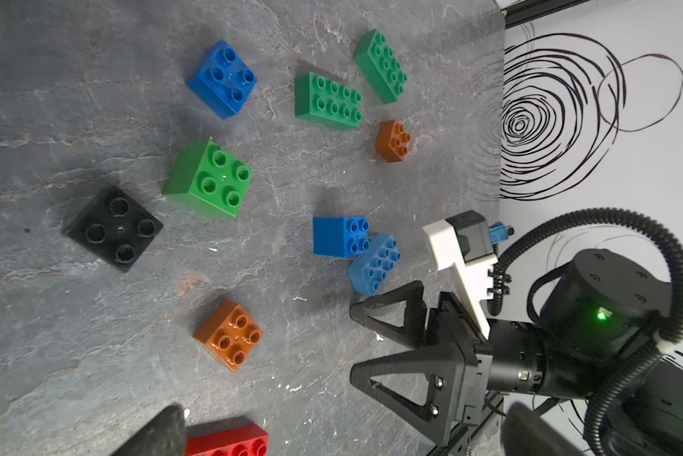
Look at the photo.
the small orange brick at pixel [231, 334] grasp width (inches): 1.4
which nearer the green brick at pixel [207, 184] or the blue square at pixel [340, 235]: green brick
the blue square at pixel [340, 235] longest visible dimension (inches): 1.9
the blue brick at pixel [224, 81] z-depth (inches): 8.4
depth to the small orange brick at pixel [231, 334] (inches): 8.8
